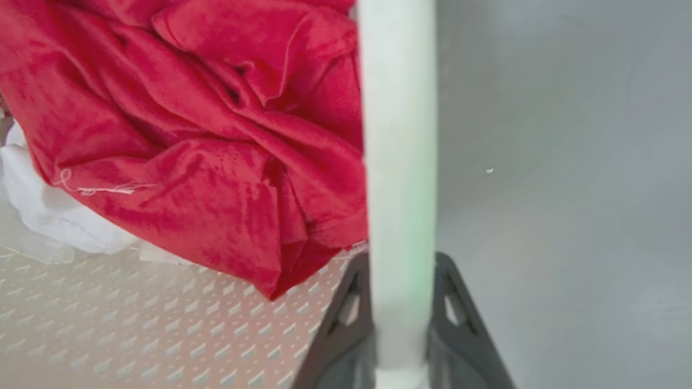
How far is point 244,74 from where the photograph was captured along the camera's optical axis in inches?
8.23

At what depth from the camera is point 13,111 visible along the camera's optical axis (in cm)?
22.1

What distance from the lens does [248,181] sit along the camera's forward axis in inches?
8.69

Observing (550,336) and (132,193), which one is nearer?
(132,193)

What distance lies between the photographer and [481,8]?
231 millimetres

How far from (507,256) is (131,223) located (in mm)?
200

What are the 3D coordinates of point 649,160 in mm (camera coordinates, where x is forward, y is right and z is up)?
(226, 156, 19)

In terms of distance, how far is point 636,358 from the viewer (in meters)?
0.263

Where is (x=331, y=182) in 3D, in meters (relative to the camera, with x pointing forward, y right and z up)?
(0.217, -0.007, 0.005)

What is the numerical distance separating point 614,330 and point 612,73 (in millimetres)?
152

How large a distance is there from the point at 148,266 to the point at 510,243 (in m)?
0.212

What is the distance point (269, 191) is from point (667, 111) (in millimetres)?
200

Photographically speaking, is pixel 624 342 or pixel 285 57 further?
pixel 624 342

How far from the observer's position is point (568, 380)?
0.917 feet

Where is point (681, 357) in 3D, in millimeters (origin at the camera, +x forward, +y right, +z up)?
(256, 207, -100)

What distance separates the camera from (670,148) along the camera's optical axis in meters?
0.221

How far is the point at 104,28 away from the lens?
0.705 feet

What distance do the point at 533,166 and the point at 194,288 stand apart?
196mm

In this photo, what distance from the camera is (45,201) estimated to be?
242 millimetres

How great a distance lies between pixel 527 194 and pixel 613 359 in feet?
0.414
